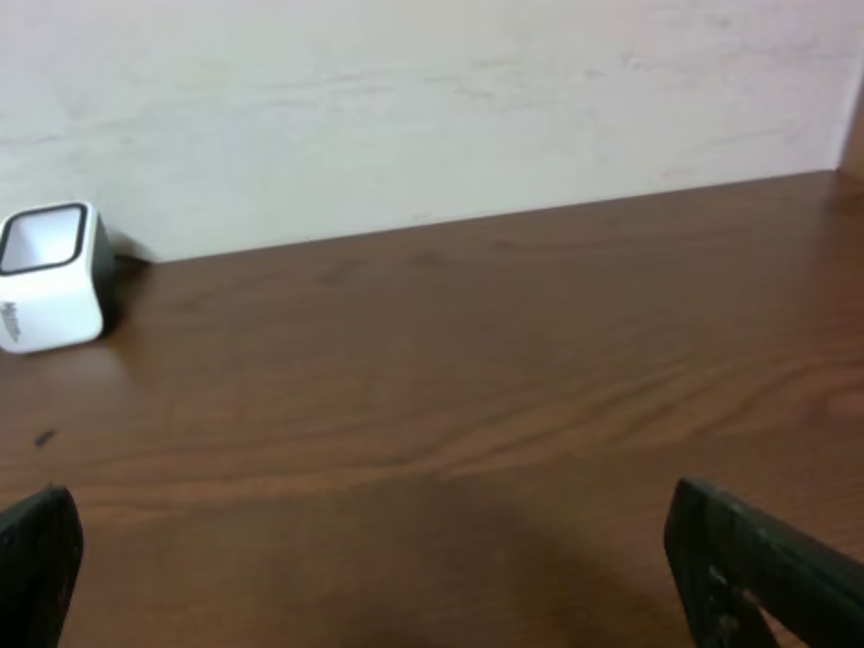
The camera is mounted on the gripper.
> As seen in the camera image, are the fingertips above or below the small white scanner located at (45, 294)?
In the camera image, the fingertips are below the small white scanner located at (45, 294).
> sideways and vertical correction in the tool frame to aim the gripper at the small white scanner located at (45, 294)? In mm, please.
You'd move 252 millimeters left and 100 millimeters down.
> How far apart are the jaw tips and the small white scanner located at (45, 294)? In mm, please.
I estimate 446 millimeters.
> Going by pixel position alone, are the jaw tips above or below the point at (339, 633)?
In the camera image, the jaw tips are above the point at (339, 633).
